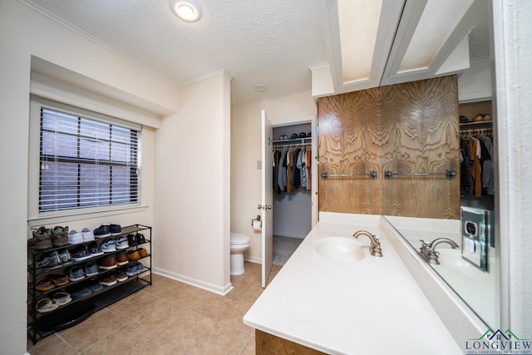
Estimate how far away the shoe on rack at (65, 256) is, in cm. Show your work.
Endpoints: (65, 248), (65, 264)
Physical size ≈ 12.5 cm
Size in pixels = 264 − 248 = 16 px
Focal length ≈ 180 px
Distance = focal length × physical size / size in pixels = 180 × 12.5 / 16 = 140.6 cm
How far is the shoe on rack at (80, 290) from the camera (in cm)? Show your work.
Endpoints: (70, 296), (90, 289)
Physical size ≈ 18.6 cm
Size in pixels = √((90 − 70)² + (296 − 289)²) = 21 px
Distance = focal length × physical size / size in pixels = 180 × 18.6 / 21 = 159.4 cm
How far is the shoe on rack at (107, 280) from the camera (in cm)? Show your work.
Endpoints: (100, 283), (116, 277)
Physical size ≈ 16.2 cm
Size in pixels = √((116 − 100)² + (283 − 277)²) = 17 px
Distance = focal length × physical size / size in pixels = 180 × 16.2 / 17 = 171.5 cm
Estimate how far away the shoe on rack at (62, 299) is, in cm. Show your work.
Endpoints: (52, 298), (72, 298)
Physical size ≈ 16.1 cm
Size in pixels = 72 − 52 = 20 px
Distance = focal length × physical size / size in pixels = 180 × 16.1 / 20 = 144.9 cm
